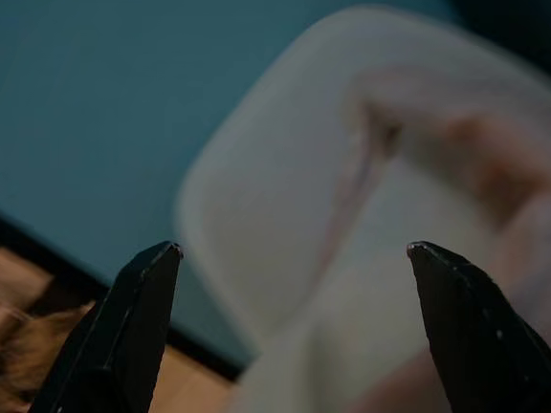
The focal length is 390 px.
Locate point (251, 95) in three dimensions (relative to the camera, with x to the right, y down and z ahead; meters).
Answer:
(-0.024, -0.108, 0.379)

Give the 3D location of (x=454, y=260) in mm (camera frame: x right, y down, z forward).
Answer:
(43, 13, 93)

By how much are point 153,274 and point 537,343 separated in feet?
0.254

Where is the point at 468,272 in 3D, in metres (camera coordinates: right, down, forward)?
(0.042, 0.015, 0.086)

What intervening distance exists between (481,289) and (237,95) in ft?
1.126

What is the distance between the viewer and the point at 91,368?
2.51 inches

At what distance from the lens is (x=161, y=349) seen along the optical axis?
0.096 meters

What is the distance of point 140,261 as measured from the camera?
92mm

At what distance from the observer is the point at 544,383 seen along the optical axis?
0.065m

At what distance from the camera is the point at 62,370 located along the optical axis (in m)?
0.065

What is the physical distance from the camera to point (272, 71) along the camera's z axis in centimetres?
37.8

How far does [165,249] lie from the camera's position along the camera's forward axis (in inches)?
4.02

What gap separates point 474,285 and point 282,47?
353mm

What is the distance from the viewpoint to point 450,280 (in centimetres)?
9.0

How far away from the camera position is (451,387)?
0.089m
